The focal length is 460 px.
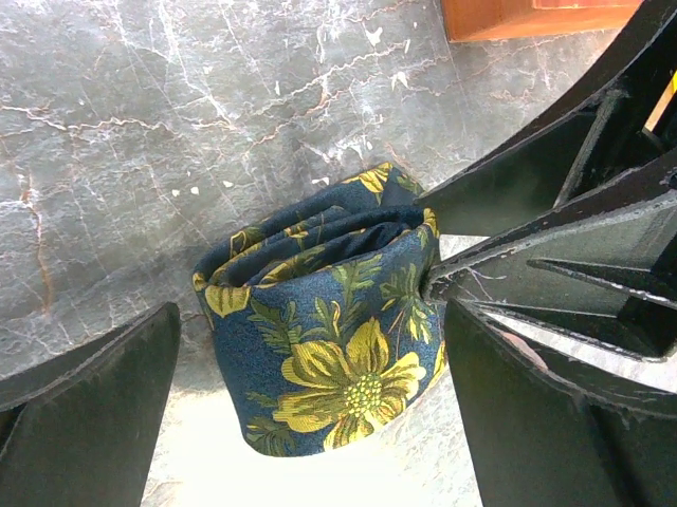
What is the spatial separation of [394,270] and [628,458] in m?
0.086

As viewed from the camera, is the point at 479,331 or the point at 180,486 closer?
the point at 479,331

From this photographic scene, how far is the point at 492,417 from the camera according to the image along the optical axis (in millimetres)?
109

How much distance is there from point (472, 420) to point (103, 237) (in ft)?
0.413

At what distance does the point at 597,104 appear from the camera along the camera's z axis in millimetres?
161

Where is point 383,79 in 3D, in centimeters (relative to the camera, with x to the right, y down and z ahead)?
(2.2, -8.4, 22.3)

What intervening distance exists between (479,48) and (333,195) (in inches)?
5.82

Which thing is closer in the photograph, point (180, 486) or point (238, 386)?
point (238, 386)

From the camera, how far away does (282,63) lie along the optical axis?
0.613 feet

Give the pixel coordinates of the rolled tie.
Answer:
[327, 350]

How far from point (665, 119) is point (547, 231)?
6.7 centimetres

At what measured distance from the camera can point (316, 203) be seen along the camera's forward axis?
19.1 centimetres

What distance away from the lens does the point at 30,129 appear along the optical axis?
13.3cm

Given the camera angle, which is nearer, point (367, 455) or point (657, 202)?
point (657, 202)

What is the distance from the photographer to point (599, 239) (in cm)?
14.4

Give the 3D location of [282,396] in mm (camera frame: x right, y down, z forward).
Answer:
(-16, 42, 133)

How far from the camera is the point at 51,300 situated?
0.452 ft

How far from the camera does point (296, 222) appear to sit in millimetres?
182
